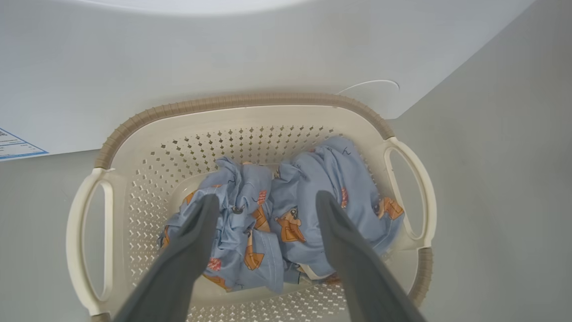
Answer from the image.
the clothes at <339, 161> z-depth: 10.4 inches.
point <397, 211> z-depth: 9.8 inches.
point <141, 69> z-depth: 7.5 inches.
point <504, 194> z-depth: 17.2 inches.
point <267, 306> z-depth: 10.9 inches.
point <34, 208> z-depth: 11.7 inches.
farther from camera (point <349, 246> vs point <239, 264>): Point <239, 264>.
